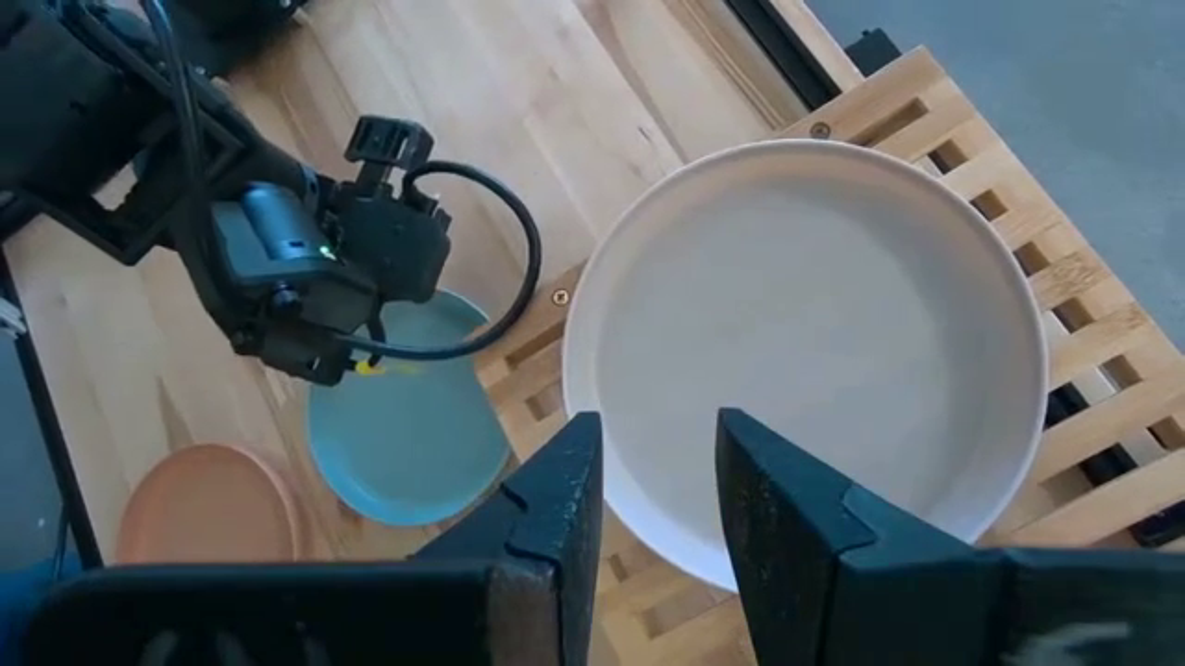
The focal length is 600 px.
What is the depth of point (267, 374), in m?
0.526
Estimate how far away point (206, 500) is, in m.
0.521
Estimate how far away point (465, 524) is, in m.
0.065
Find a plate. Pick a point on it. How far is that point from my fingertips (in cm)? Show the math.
Where the fingertips would meet: at (663, 436), depth: about 10.9 cm
Plate: at (804, 295), depth: about 26.2 cm
Ahead = object depth - fingertip depth = 26.2 - 10.9 = 15.3 cm
Right of the fingertips: about 7.6 cm
Down from the fingertips: about -3.6 cm
Straight-line distance = sqrt(ahead^2 + right^2 + down^2) = sqrt(15.3^2 + 7.6^2 + (-3.6)^2) = 17.5 cm
